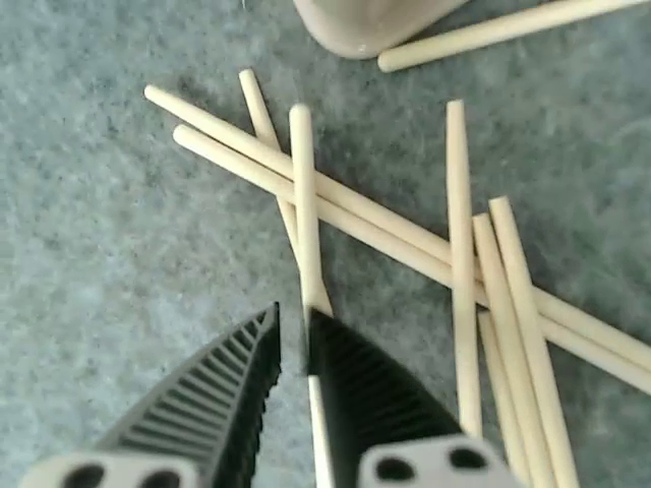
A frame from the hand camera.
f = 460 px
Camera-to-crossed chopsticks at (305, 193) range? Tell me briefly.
Roughly 13.3 centimeters.
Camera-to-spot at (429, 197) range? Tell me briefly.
Roughly 13.2 centimeters.
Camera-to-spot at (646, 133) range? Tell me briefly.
Roughly 11.9 centimeters.
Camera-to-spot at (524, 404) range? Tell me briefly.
Roughly 12.7 centimeters.
